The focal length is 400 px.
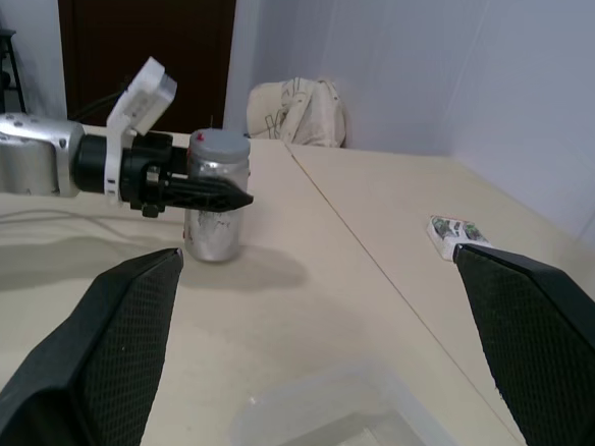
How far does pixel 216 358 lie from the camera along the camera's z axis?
30.3 centimetres

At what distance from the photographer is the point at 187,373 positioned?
11.29 inches

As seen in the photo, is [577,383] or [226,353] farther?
[226,353]

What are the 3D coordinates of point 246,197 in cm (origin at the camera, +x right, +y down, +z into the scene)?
(-4.6, -2.3, 35.5)

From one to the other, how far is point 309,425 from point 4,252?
0.309 m

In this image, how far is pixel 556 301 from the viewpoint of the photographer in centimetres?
6.8

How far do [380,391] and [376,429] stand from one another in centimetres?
3.3

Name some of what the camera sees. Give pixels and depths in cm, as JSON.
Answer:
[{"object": "jar", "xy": [217, 215], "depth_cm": 36.2}]

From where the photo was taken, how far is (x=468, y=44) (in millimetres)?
882

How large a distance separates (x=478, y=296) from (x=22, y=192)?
1.095 feet

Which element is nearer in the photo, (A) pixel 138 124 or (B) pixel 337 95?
(A) pixel 138 124

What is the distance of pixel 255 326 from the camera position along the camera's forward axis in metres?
0.342

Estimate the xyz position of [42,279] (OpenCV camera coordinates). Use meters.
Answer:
(-0.221, 0.049, 0.339)

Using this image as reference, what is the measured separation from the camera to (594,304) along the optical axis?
0.223ft

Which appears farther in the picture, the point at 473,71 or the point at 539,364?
the point at 473,71

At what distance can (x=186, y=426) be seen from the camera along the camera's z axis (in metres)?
0.252

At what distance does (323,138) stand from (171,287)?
1.179 m

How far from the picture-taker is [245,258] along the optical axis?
42.3 centimetres
